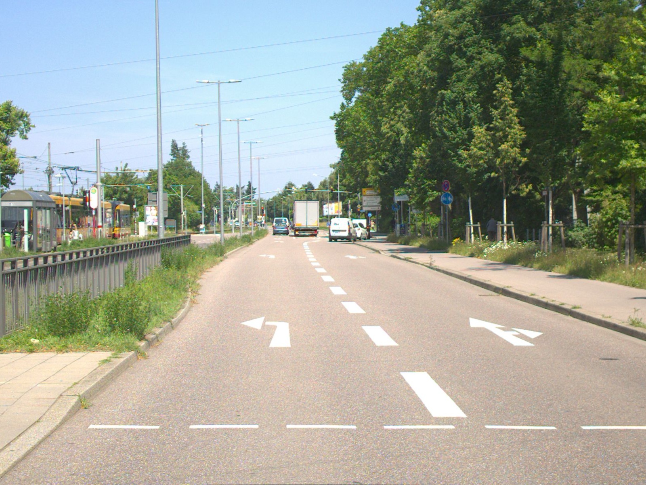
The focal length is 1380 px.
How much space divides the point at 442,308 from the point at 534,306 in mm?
1966

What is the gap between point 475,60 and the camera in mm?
59836

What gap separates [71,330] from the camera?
50.7 feet

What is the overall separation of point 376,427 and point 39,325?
284 inches

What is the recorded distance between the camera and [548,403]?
449 inches

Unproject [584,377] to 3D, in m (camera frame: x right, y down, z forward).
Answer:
(2.50, 1.28, 13.26)

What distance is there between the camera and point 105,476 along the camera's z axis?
810cm

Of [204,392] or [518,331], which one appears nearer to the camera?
[204,392]

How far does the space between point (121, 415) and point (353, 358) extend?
4730 millimetres

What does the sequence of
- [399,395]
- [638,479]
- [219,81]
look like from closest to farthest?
[638,479] → [399,395] → [219,81]

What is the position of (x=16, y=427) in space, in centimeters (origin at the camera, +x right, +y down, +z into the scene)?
(-214, 128, 963)

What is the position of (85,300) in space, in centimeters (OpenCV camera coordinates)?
(-326, 79, 1896)

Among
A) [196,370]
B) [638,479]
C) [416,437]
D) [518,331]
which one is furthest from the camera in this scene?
[518,331]

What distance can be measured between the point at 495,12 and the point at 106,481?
5503 centimetres

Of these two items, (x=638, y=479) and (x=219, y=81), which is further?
(x=219, y=81)

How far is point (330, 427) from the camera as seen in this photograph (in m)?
10.1

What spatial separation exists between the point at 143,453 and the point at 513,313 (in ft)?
46.8

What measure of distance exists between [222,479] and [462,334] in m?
10.5

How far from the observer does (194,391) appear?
12.1 m

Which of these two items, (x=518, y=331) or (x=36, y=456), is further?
(x=518, y=331)

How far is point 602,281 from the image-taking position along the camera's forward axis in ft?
99.9

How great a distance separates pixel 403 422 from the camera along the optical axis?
33.8 ft

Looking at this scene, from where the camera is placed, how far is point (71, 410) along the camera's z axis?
10350 mm
